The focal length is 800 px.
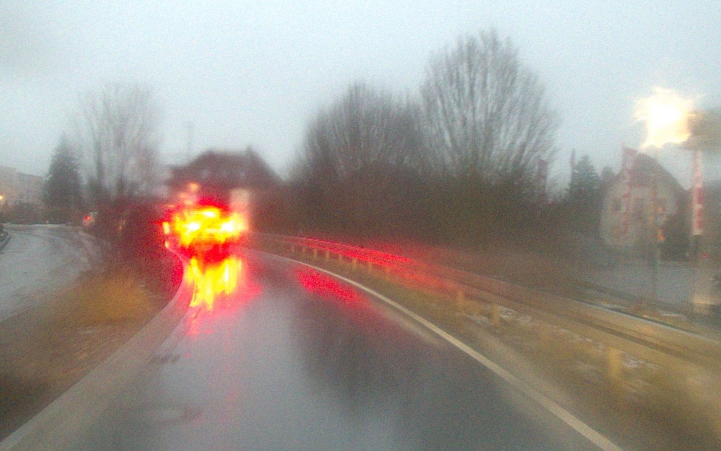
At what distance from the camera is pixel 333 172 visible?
3395cm

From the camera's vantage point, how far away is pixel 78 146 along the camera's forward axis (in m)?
14.0

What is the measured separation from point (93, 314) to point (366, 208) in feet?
82.7

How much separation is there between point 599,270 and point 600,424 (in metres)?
54.2

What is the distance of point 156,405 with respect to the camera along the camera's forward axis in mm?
6553

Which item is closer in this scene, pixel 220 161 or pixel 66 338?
pixel 66 338

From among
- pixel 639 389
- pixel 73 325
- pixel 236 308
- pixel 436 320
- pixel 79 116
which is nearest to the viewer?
pixel 639 389

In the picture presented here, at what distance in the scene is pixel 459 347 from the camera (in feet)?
32.8

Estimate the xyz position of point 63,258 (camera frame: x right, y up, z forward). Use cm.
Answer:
(-495, -52, 1338)

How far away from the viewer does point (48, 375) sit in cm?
696

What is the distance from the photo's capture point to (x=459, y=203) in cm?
2323

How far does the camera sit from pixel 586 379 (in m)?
8.08

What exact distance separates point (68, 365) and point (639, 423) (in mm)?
5104

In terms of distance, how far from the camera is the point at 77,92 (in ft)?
45.2

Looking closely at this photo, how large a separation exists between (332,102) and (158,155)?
21.7 m

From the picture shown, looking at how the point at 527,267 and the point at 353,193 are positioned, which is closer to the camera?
the point at 353,193

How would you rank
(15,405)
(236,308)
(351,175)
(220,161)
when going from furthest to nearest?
(220,161) > (236,308) > (351,175) > (15,405)

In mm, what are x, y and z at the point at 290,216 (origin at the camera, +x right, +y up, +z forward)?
(-3775, 450, 43239)

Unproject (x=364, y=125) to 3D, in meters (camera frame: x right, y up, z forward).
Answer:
(0.16, 3.97, 33.49)

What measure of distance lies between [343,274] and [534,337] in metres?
11.5

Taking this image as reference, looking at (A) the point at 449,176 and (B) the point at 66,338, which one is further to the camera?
(A) the point at 449,176

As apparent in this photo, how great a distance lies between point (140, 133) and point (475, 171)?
1165cm

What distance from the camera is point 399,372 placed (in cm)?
790
